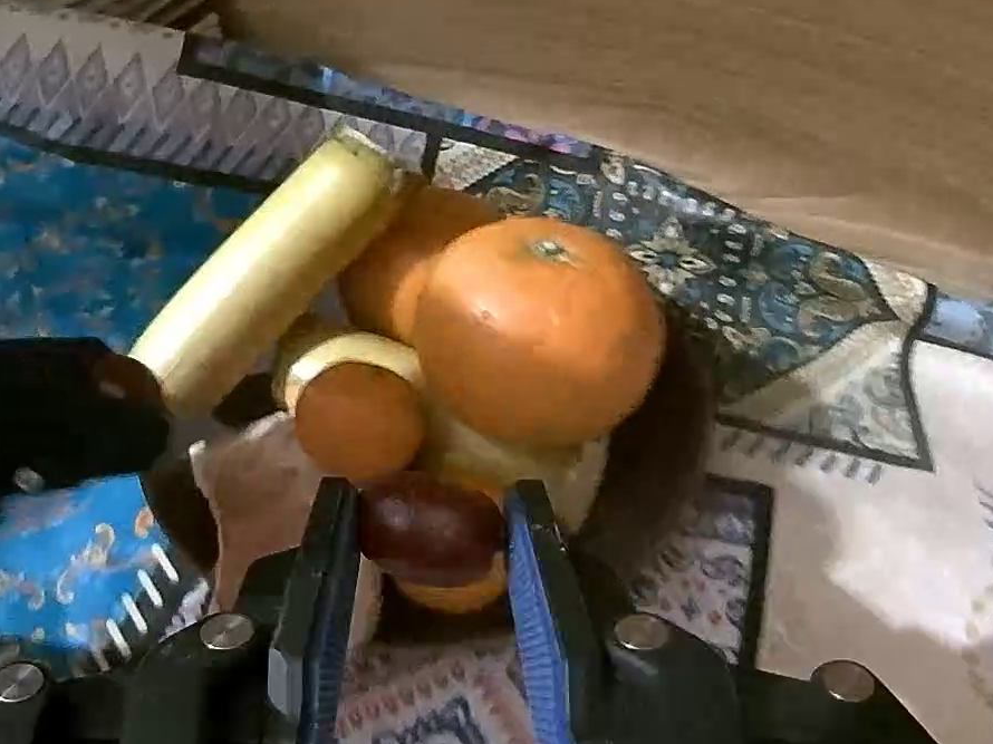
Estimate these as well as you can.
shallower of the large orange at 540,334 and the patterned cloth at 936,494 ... large orange
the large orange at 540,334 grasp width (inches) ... 2.4
